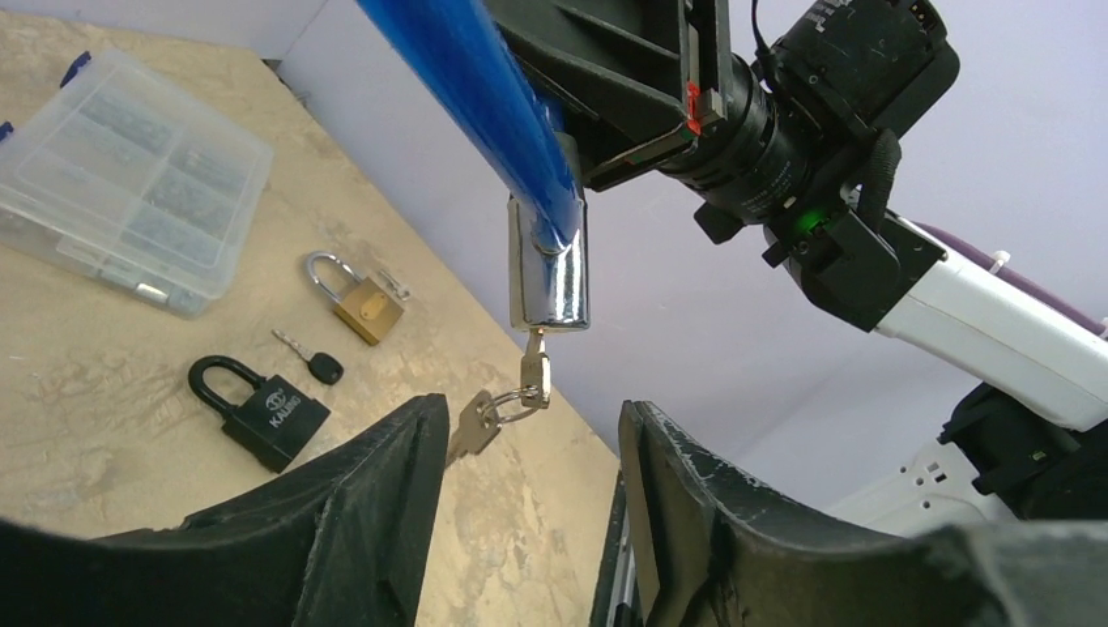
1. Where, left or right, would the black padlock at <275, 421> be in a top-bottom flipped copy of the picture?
Left.
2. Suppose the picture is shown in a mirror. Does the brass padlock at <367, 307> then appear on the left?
No.
